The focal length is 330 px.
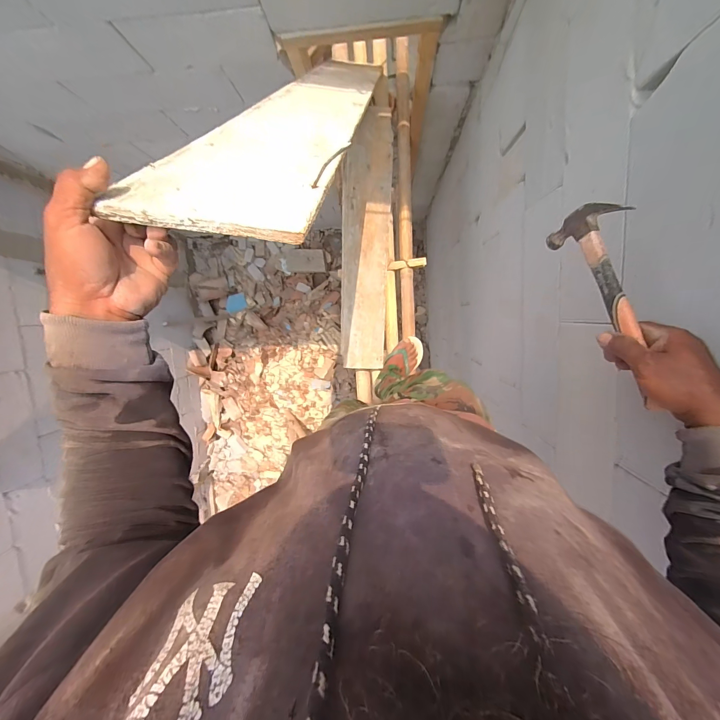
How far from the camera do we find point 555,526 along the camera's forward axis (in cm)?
23.5

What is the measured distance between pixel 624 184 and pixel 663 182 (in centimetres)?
8.0

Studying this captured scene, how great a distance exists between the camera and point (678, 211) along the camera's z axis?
44.7 centimetres

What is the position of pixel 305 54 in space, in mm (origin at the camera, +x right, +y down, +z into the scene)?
(-183, -1027, 1106)

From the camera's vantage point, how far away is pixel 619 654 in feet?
0.51

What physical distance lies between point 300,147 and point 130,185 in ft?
0.80

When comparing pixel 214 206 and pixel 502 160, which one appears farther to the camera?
pixel 502 160

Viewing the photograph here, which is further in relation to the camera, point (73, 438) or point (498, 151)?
point (498, 151)

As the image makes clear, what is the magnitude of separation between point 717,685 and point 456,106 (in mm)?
1774

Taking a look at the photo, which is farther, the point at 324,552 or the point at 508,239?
the point at 508,239

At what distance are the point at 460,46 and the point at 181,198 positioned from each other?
1.26 metres

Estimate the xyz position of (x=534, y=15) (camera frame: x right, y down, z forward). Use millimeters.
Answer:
(436, -858, 819)

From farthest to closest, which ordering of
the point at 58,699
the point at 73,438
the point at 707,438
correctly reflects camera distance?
the point at 707,438 > the point at 73,438 > the point at 58,699

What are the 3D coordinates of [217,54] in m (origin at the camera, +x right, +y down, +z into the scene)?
(-0.482, -1.033, 1.113)

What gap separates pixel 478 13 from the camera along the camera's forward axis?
96.2 centimetres

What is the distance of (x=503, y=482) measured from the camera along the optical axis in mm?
278

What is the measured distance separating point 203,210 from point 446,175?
79.52 inches

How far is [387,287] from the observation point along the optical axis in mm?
1338

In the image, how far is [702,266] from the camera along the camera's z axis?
41.8 cm

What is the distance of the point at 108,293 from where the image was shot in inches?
11.62

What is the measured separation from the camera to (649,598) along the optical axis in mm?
199

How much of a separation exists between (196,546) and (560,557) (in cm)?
25.4

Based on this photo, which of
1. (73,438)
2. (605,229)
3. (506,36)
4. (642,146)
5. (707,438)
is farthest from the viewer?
(506,36)
